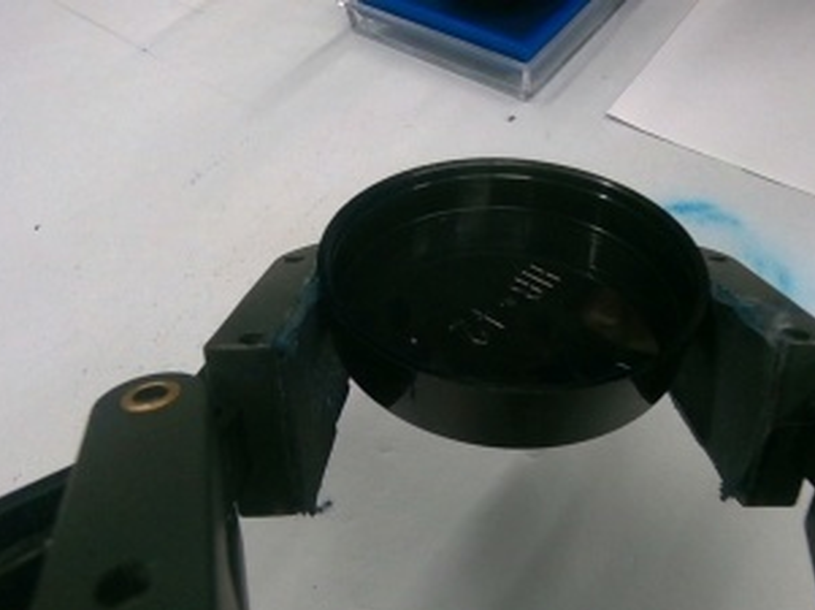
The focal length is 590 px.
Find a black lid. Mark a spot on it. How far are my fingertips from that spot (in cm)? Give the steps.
Where the fingertips would meet: at (497, 300), depth ≈ 10.8 cm
Black lid: at (513, 307), depth ≈ 10.5 cm
Forward = object depth - fingertip depth = 10.5 - 10.8 = -0.3 cm
Right of the fingertips ≈ 0.3 cm
Down from the fingertips ≈ 0.1 cm
Distance = sqrt(forward^2 + right^2 + down^2) = sqrt((-0.3)^2 + 0.3^2 + 0.1^2) = 0.4 cm
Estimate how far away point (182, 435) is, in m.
0.065
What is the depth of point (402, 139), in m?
0.202
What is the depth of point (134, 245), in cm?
19.2
